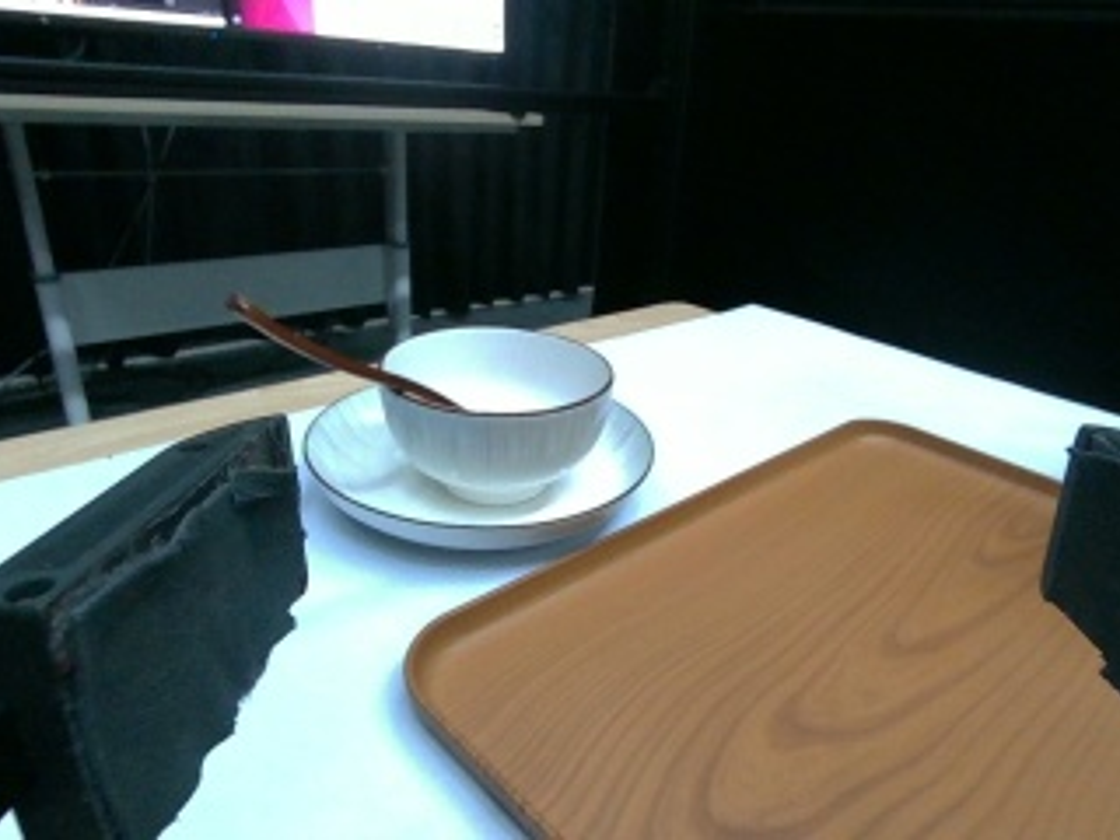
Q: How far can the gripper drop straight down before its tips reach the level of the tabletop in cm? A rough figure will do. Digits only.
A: 15
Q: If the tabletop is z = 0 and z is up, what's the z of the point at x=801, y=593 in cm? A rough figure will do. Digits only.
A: 0
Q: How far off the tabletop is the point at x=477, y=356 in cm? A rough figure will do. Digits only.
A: 6
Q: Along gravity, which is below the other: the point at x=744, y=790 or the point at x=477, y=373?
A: point at x=744, y=790
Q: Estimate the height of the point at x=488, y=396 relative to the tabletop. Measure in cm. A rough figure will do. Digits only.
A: 4
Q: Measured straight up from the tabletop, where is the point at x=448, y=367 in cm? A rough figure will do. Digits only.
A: 6
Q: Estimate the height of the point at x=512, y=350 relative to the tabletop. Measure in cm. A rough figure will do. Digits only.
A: 6
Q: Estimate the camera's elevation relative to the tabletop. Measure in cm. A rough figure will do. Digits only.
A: 20
